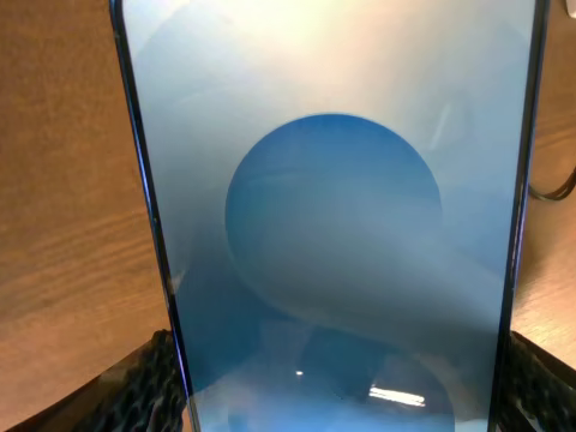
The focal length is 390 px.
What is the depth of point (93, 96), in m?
0.226
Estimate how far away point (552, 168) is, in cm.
35.9
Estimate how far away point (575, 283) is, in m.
0.375
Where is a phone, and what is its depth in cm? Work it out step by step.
Position in the image: (334, 113)
Opposite edges: (150, 216), (523, 216)
Size in the image = 523 - 150 = 373 px
Real size: about 7.5 cm
Distance from the camera = focal length * real size / size in the image = 390 * 7.5 / 373 = 7.8 cm
